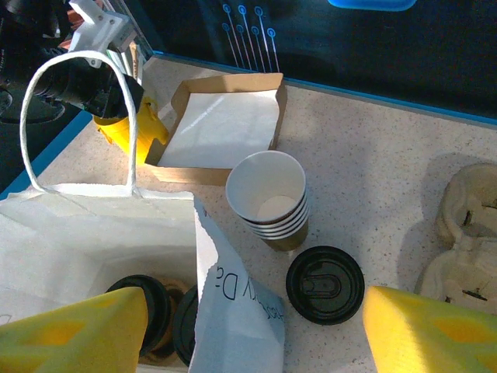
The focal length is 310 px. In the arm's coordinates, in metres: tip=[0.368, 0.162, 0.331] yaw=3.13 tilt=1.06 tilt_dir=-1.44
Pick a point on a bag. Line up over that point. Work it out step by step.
Bag: at (73, 238)
Going straight down, the gripper lands at: (319, 365)
Error right in the image ≈ -0.225 m
Error up in the image ≈ 0.107 m
Image right, in the arm's axes = (cos(yaw), sin(yaw)) = (cos(3.13), sin(3.13)) = (-1.000, 0.012)
Image up, in the arm's axes = (-sin(yaw), cos(yaw)) = (-0.012, -1.000)
Move = error right × image right + error up × image up = -0.225 × (-1.000, 0.012) + 0.107 × (-0.012, -1.000) = (0.224, -0.110) m
Target = tip + move = (0.368, 0.162) + (0.224, -0.110) = (0.592, 0.052) m
Length of the move = √(0.224² + (-0.110)²) = 0.250 m
Lined up to begin with (within 0.02 m)? 0.250 ≥ 0.02, so no
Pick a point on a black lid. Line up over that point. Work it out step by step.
Black lid: at (324, 279)
Going straight down, the gripper lands at: (319, 365)
Error right in the image ≈ 0.019 m
Error up in the image ≈ 0.091 m
Image right, in the arm's axes = (cos(yaw), sin(yaw)) = (cos(3.13), sin(3.13)) = (-1.000, 0.012)
Image up, in the arm's axes = (-sin(yaw), cos(yaw)) = (-0.012, -1.000)
Move = error right × image right + error up × image up = 0.019 × (-1.000, 0.012) + 0.091 × (-0.012, -1.000) = (-0.020, -0.091) m
Target = tip + move = (0.368, 0.162) + (-0.020, -0.091) = (0.348, 0.071) m
Length of the move = √((-0.020)² + (-0.091)²) = 0.093 m
Lined up to begin with (within 0.02 m)? 0.093 ≥ 0.02, so no
